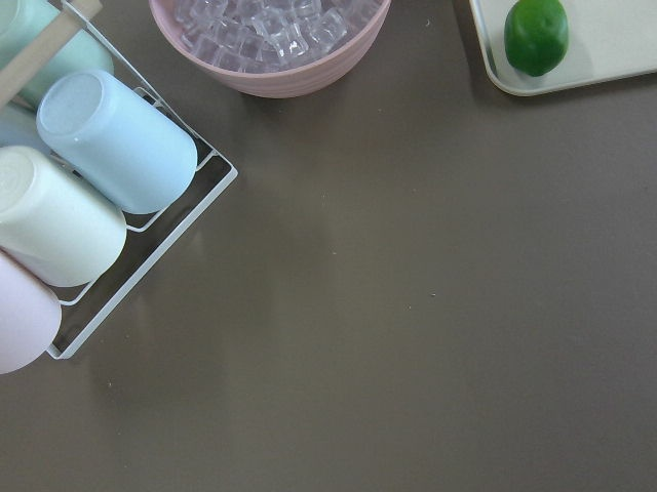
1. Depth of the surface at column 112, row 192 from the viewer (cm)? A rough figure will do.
33 cm
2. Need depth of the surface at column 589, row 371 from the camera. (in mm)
371 mm
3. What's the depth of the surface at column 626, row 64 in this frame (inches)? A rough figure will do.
16 in
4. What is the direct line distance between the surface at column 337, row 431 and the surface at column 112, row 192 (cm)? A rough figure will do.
25 cm
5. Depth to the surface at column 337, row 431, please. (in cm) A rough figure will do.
38 cm
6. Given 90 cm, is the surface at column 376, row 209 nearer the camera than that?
yes
